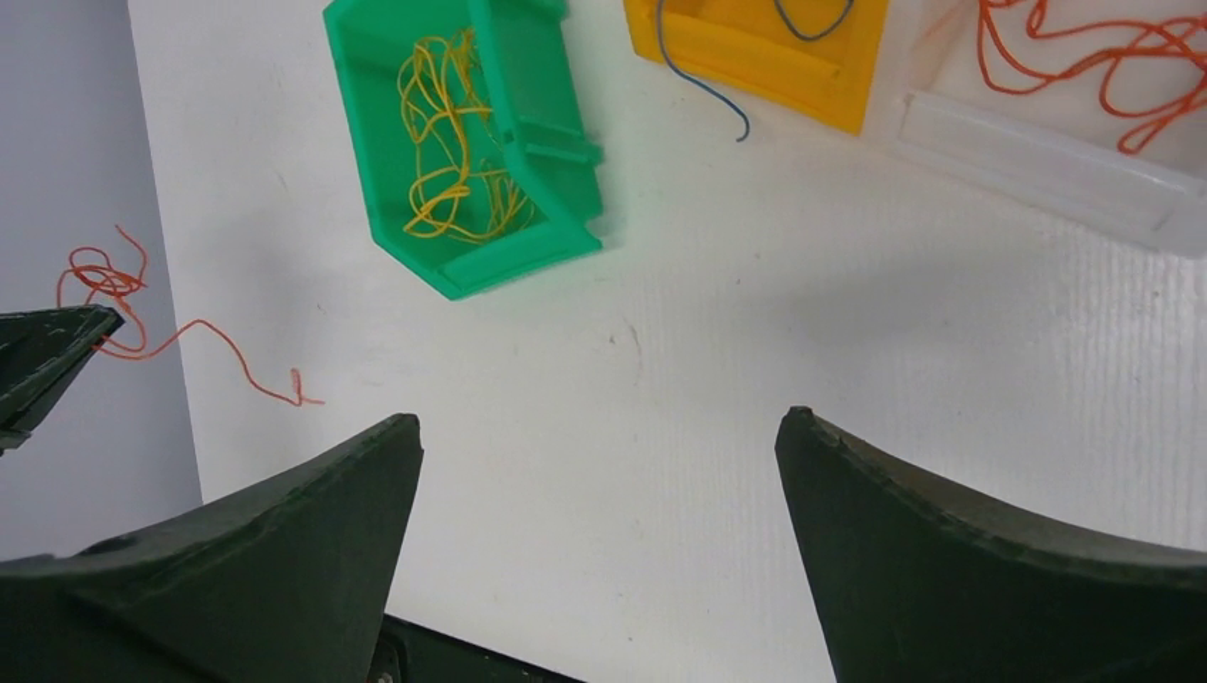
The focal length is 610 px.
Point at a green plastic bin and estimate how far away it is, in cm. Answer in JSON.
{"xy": [547, 155], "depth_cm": 30.9}
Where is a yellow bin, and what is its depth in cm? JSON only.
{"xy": [735, 46], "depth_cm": 26.4}
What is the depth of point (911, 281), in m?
0.275
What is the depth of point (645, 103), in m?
0.338
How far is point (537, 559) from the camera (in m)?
0.424
